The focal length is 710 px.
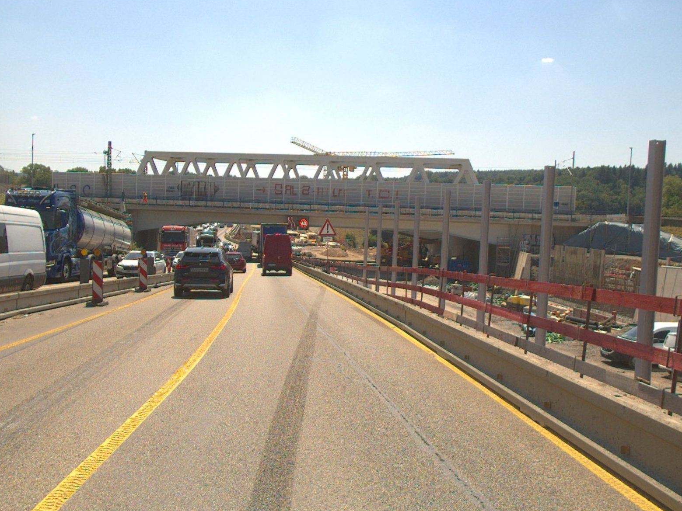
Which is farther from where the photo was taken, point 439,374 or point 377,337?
point 377,337

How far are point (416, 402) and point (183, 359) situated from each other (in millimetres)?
4020

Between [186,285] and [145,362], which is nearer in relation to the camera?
[145,362]

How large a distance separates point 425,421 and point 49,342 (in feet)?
24.2

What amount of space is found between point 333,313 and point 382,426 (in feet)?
38.4

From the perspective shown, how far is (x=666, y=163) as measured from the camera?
13825 millimetres

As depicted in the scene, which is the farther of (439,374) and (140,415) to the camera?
(439,374)

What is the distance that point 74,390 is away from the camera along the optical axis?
7.62 metres

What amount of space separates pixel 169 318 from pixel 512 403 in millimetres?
10191

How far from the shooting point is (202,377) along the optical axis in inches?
335

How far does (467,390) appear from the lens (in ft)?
26.2

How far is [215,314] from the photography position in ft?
56.7

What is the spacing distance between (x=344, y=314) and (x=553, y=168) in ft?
22.0

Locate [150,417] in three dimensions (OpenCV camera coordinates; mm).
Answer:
(-1757, 1423, 6458)

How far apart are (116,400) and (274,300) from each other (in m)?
15.3

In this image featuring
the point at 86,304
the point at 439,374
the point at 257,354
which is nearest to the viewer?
the point at 439,374

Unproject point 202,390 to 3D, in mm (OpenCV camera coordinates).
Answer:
(-1530, 1419, 7781)

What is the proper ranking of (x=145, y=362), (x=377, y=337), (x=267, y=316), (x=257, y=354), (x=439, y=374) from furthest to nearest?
(x=267, y=316)
(x=377, y=337)
(x=257, y=354)
(x=145, y=362)
(x=439, y=374)

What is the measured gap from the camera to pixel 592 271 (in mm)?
64897

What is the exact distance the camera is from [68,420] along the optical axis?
6.31 meters

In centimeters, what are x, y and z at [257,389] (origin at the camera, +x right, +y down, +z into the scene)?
(-93, 144, 792)

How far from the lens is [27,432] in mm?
5831

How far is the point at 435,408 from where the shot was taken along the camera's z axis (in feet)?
23.4
